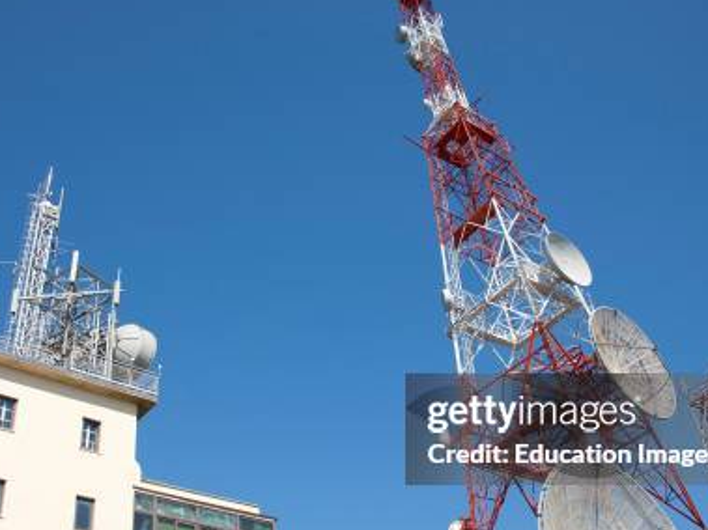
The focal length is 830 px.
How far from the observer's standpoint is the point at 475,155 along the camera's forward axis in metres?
51.1

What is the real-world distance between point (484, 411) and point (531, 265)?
8.27 metres

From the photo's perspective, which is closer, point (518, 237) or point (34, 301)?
point (34, 301)

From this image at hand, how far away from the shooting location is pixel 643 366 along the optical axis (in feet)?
134

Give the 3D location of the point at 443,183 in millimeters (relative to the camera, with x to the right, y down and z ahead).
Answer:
(5553, -5041, 52296)

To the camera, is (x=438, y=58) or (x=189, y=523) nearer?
(x=189, y=523)

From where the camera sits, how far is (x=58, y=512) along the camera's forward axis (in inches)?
1241

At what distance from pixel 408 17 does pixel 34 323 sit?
3469 centimetres

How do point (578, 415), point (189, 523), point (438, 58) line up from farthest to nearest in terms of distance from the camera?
point (438, 58) > point (578, 415) > point (189, 523)

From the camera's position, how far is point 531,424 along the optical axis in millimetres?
40839

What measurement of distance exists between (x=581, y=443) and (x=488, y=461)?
4.54 metres

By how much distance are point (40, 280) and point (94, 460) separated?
1102cm

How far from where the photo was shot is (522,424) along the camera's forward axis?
40905 millimetres

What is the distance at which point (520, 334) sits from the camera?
43.6m

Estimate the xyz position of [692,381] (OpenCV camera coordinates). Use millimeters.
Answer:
(24702, 8602, 61839)

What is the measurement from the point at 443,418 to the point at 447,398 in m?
1.30

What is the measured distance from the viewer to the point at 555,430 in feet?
134

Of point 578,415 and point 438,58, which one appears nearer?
point 578,415

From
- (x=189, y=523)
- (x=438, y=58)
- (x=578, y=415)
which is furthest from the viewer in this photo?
(x=438, y=58)

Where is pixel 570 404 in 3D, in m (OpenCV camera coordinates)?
(10.50, 6.78, 40.59)

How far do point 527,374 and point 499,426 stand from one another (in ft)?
10.0

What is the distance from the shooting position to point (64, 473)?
3263 cm

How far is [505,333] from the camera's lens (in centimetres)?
4472
